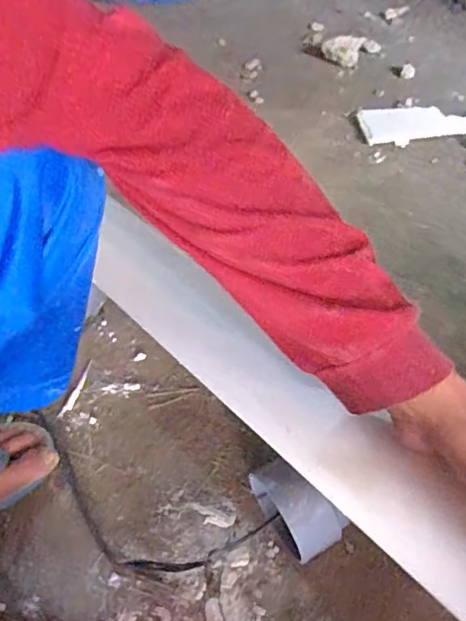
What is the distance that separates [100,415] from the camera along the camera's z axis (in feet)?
2.10

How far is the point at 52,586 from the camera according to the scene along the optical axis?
1.618 feet

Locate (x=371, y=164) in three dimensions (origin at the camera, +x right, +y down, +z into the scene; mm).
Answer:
(257, -250, 988)

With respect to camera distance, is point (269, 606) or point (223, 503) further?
point (223, 503)

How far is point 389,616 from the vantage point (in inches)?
16.61

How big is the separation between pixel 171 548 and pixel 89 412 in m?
0.21

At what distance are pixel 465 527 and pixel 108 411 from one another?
1.491 ft

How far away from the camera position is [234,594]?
1.507 ft

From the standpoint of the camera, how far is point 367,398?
31.9cm

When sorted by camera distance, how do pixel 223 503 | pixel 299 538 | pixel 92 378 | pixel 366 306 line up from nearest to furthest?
pixel 366 306 < pixel 299 538 < pixel 223 503 < pixel 92 378

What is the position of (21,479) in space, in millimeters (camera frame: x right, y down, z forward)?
(-220, 184, 559)

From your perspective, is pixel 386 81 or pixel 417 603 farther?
pixel 386 81

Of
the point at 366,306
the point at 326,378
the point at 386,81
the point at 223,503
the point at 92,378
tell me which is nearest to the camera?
the point at 366,306

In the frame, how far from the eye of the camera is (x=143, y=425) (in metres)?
0.63

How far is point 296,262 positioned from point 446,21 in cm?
133.3

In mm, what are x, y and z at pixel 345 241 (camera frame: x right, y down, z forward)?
(65, -35, 302)

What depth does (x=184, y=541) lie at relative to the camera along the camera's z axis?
0.51 meters

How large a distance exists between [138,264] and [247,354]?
19.8 centimetres

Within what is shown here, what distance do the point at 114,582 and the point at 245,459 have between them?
0.602 feet

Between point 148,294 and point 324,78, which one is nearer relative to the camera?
point 148,294

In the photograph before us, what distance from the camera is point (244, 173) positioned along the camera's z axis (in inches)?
11.21

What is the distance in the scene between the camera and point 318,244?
0.29 meters
